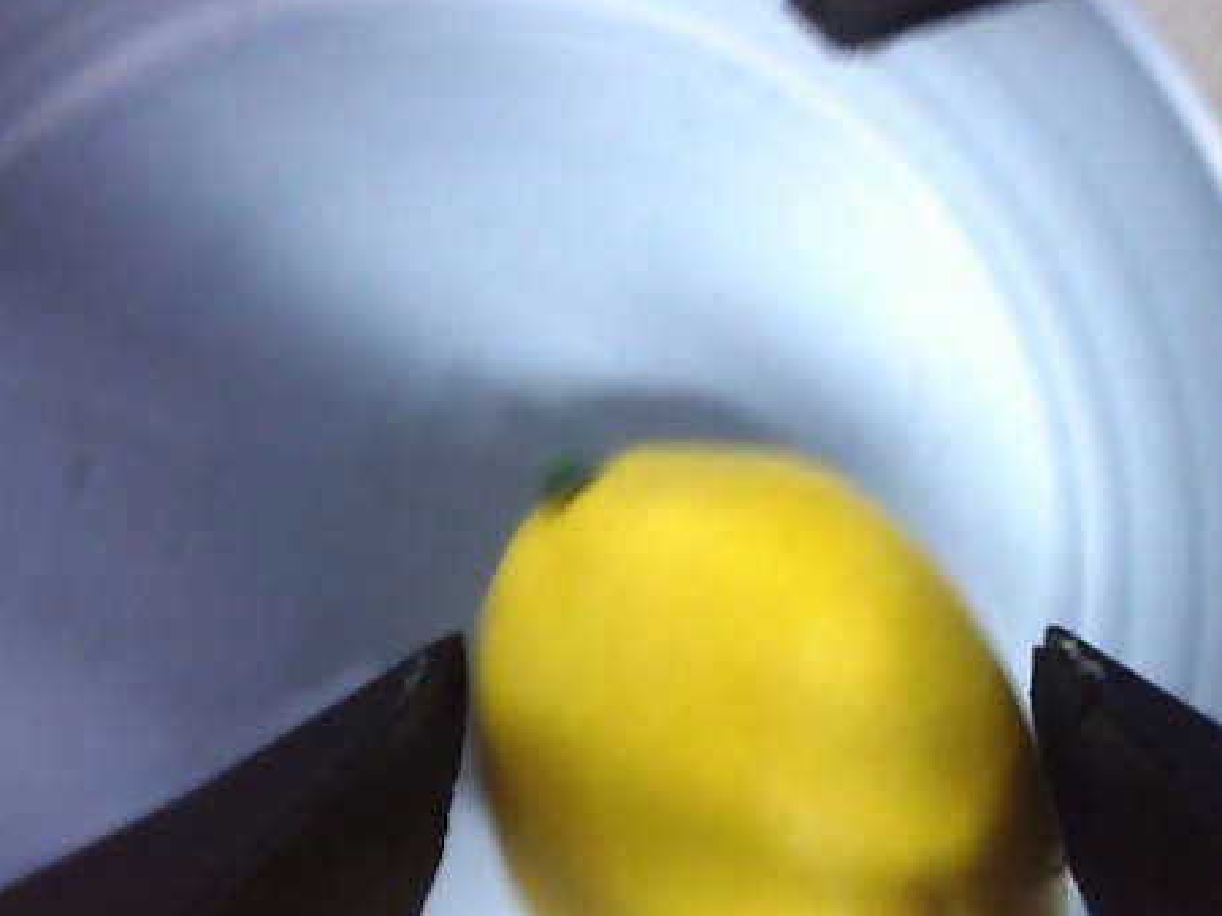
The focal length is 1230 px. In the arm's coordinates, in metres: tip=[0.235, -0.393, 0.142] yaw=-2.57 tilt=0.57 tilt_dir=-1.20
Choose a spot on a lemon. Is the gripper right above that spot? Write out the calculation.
Lemon: at (762, 776)
Spot straight below the gripper: (753, 673)
Offset right in the image ≈ -0.002 m
Offset up in the image ≈ -0.009 m
Image right, in the arm's axes = (cos(yaw), sin(yaw)) = (cos(-2.57), sin(-2.57)) = (-0.841, -0.541)
Image up, in the arm's axes = (-sin(yaw), cos(yaw)) = (0.541, -0.841)
Move = offset right × image right + offset up × image up = -0.002 × (-0.841, -0.541) + (-0.009) × (0.541, -0.841) = (-0.003, 0.009) m
New position = tip + move = (0.235, -0.393) + (-0.003, 0.009) = (0.232, -0.384) m
Length of the move = √((-0.003)² + 0.009²) = 0.009 m
Lined up (within 0.02 m)? 0.009 < 0.02, so yes
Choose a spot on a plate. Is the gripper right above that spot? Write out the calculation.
Plate: at (275, 180)
Spot straight below the gripper: (753, 673)
Offset right in the image ≈ -0.062 m
Offset up in the image ≈ 0.067 m
Image right, in the arm's axes = (cos(yaw), sin(yaw)) = (cos(-2.57), sin(-2.57)) = (-0.841, -0.541)
Image up, in the arm's axes = (-sin(yaw), cos(yaw)) = (0.541, -0.841)
Move = offset right × image right + offset up × image up = -0.062 × (-0.841, -0.541) + 0.067 × (0.541, -0.841) = (0.088, -0.023) m
New position = tip + move = (0.235, -0.393) + (0.088, -0.023) = (0.323, -0.416) m
Length of the move = √(0.088² + (-0.023)²) = 0.091 m
Lined up (within 0.02 m)? 0.091 ≥ 0.02, so no
